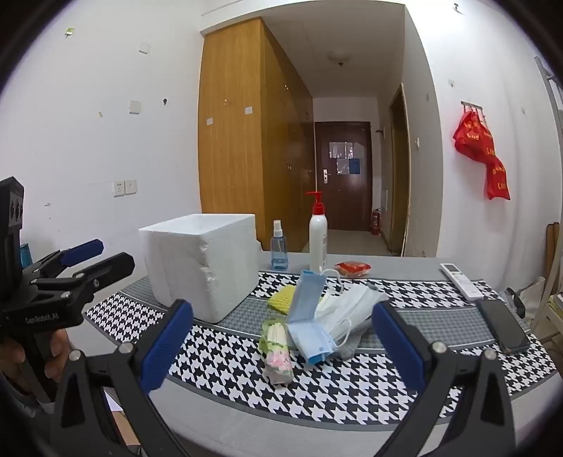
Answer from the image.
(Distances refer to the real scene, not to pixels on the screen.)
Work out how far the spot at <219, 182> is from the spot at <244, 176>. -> Straight line: 23 cm.
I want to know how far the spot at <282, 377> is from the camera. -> Looks like 21 cm.
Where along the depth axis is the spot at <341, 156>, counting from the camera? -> I'd say 359 cm.
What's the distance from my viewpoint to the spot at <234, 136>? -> The camera is 151 cm from the spot at <234, 136>.
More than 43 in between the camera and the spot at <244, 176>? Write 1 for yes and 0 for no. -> 1
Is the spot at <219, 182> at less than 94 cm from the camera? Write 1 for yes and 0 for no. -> 0
